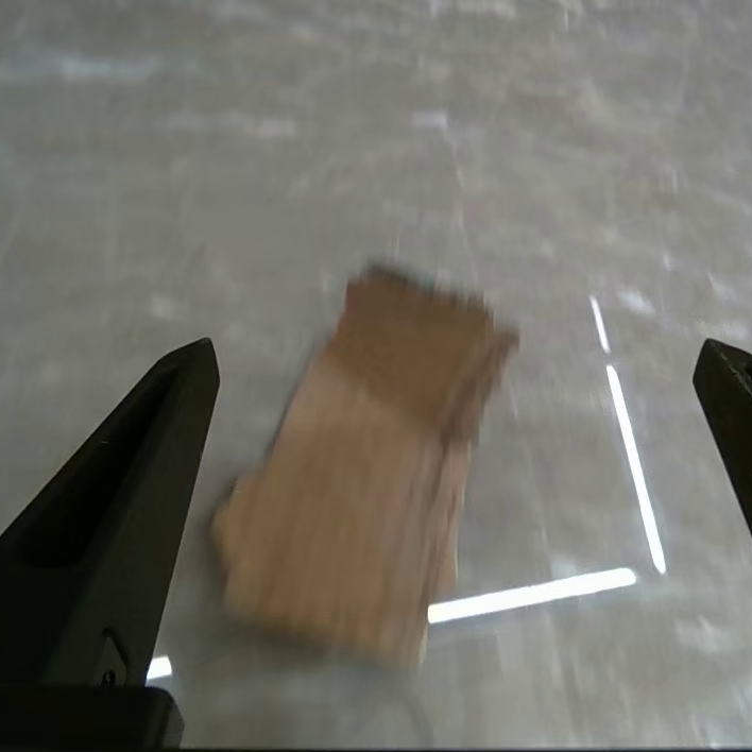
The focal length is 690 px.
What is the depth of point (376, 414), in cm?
22.3
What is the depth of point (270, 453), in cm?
21.0
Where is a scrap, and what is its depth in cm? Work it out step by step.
Pixel: (368, 477)
Edge pixels: (302, 639), (421, 282)
Apparent size = sqrt((421 - 302)^2 + (639 - 282)^2) = 376 px
True size: about 12.3 cm
Distance = focal length * true size / apparent size = 690 * 12.3 / 376 = 22.6 cm
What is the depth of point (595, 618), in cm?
22.2
